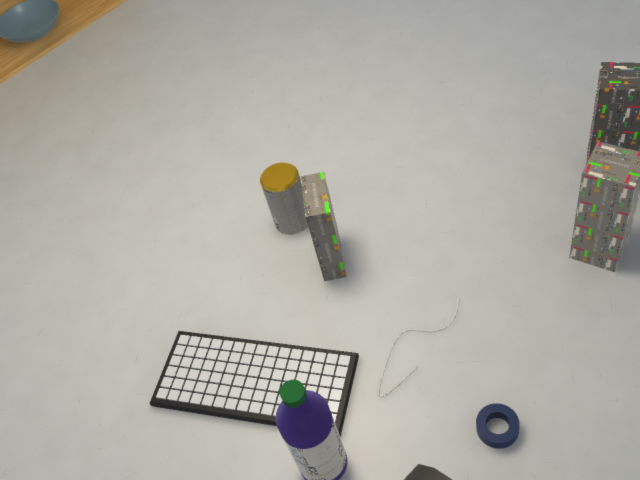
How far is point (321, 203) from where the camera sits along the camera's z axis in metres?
1.094

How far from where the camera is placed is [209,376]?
43.93 inches

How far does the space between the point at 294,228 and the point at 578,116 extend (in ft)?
1.861

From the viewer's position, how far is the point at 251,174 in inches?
55.09

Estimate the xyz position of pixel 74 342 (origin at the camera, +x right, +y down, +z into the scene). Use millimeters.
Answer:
(-412, 172, 1222)

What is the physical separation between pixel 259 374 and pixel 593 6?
105.8 cm

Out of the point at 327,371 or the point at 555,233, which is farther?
the point at 555,233

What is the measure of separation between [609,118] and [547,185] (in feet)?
0.547

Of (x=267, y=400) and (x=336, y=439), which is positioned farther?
(x=267, y=400)

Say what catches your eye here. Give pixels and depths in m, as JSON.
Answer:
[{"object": "bottle", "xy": [310, 433], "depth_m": 0.876}, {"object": "can", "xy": [284, 197], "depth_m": 1.207}]

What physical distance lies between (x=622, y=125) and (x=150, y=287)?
821mm

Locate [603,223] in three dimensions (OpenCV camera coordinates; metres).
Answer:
(0.412, -0.024, 1.058)

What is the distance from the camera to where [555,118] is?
53.24 inches

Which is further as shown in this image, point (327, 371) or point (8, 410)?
point (8, 410)

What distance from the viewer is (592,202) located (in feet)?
3.404

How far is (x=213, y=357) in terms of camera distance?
3.726 feet

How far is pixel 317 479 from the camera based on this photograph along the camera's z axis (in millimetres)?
976

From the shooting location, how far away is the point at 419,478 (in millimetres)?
448
